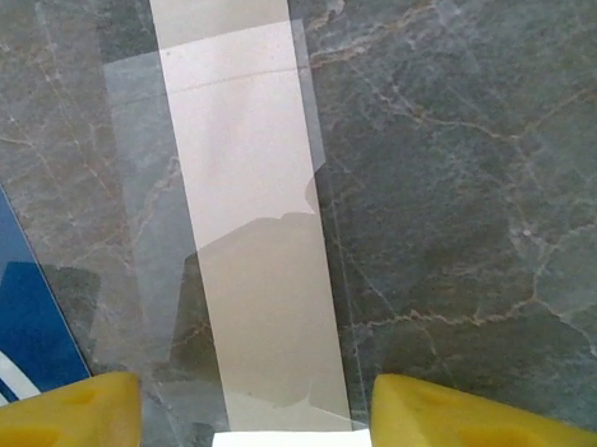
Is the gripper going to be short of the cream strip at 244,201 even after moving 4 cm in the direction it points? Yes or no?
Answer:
No
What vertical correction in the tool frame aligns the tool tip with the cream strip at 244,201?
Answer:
Shift 3.3 cm up to line up.
